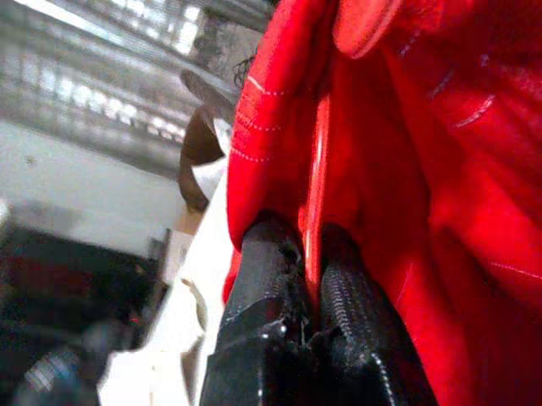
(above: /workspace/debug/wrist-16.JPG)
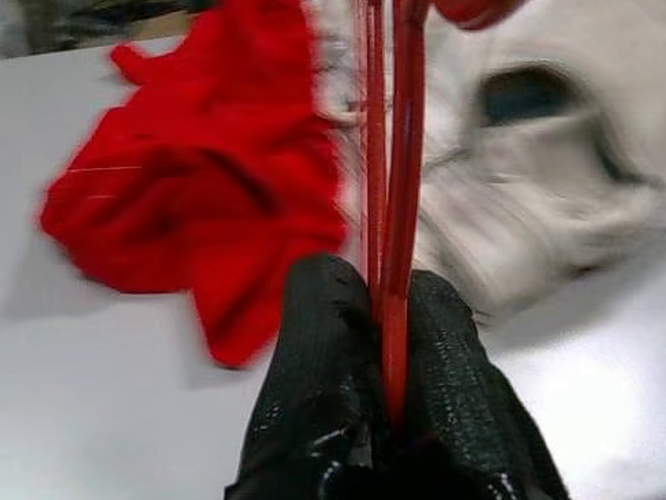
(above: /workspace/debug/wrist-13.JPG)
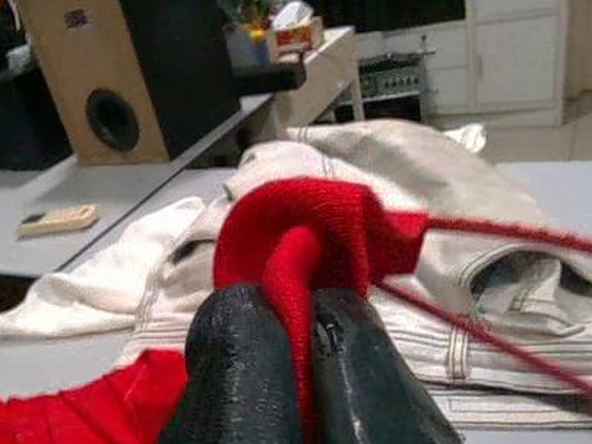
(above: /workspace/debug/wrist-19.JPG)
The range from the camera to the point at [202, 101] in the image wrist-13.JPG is 16 in.
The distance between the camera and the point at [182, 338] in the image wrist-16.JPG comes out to 22 in.
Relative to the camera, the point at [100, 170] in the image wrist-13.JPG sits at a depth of 11 in.
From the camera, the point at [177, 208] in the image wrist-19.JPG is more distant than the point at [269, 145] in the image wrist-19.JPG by 7 in.
